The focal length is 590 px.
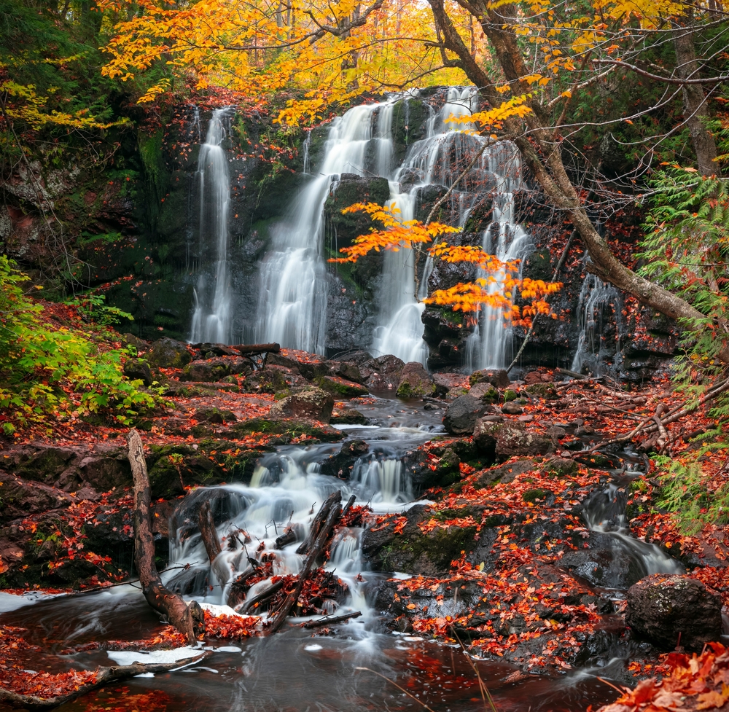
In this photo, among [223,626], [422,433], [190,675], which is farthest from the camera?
[422,433]

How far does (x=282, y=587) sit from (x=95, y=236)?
1340 centimetres

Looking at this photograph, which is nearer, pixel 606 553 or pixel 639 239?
pixel 606 553

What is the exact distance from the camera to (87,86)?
16.1 metres

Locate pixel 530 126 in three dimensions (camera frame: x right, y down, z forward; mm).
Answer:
(2082, -2882, 7352)

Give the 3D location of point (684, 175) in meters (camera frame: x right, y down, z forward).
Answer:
(2.81, -1.59, 5.14)

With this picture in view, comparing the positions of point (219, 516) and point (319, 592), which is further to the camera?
point (219, 516)

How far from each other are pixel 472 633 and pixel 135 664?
2771 mm

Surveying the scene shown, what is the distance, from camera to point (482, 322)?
15.2 metres

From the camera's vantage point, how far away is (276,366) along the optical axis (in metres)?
13.7

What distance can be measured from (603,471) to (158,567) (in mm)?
5429

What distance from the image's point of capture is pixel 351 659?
488 cm

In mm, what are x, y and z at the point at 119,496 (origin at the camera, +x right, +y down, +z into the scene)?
(-2943, 1688, 7027)

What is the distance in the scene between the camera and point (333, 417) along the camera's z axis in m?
10.7

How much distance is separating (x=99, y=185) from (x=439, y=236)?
9.55m

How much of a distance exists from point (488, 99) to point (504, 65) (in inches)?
16.1

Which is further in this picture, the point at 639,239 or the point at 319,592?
the point at 639,239

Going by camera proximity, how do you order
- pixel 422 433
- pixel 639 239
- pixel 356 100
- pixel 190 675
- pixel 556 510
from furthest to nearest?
1. pixel 356 100
2. pixel 639 239
3. pixel 422 433
4. pixel 556 510
5. pixel 190 675

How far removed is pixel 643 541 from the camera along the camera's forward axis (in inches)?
241

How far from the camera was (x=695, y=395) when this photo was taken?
548 cm

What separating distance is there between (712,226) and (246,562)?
5.55 metres

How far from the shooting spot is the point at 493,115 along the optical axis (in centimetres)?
620

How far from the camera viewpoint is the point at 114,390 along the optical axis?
869 centimetres
